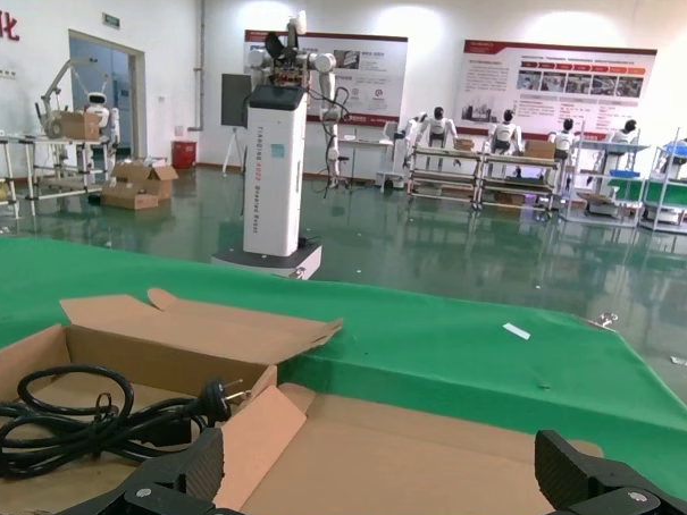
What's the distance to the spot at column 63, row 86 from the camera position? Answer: About 4.93 m.
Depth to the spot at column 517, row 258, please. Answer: About 3.91 m.
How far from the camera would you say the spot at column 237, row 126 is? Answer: About 6.54 m.
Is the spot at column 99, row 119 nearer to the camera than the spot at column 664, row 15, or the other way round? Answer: The spot at column 99, row 119.
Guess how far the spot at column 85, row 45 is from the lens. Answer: About 5.29 m.
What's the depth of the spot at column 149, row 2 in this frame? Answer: About 5.80 m.
